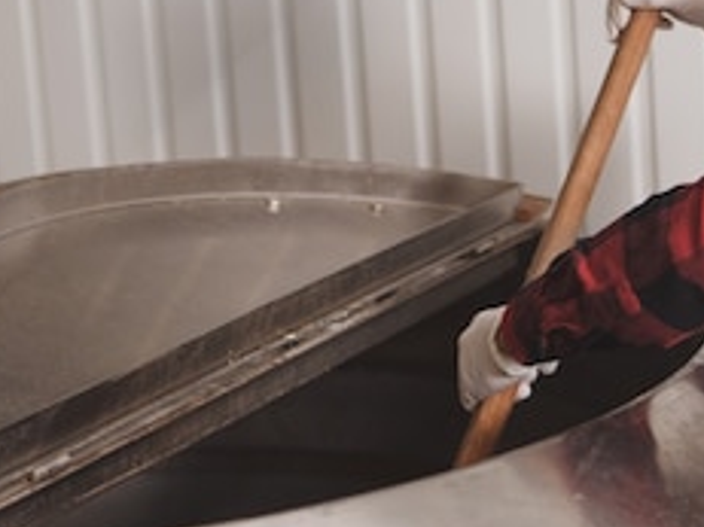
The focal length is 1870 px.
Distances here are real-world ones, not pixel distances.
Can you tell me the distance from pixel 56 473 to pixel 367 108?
1333mm

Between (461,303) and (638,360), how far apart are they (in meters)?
0.21

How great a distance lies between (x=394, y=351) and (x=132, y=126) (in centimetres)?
86

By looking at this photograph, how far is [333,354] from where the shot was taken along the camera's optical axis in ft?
5.51

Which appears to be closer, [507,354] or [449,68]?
[507,354]

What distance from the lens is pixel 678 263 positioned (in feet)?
4.51

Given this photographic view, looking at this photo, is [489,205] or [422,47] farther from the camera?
[422,47]

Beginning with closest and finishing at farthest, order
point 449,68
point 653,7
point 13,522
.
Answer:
point 13,522 < point 653,7 < point 449,68

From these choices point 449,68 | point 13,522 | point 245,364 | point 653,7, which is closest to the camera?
point 13,522

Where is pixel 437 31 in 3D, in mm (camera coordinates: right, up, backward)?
(118, 320, -2571)

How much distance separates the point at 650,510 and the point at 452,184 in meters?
0.76

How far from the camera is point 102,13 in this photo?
2.82 meters

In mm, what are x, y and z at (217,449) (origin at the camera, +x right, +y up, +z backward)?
(-150, -208, -2101)

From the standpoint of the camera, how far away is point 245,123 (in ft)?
9.02

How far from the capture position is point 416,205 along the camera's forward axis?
204 centimetres

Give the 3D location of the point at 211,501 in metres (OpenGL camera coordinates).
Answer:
(-0.16, -0.27, -2.11)

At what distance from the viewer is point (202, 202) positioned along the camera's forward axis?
6.74 feet

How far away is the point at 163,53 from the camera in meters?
2.78

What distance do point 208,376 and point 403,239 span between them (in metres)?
0.34

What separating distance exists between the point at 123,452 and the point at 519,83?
1.21m

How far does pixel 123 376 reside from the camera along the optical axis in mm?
1478

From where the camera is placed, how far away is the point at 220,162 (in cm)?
209

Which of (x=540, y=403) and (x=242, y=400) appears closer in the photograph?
(x=242, y=400)
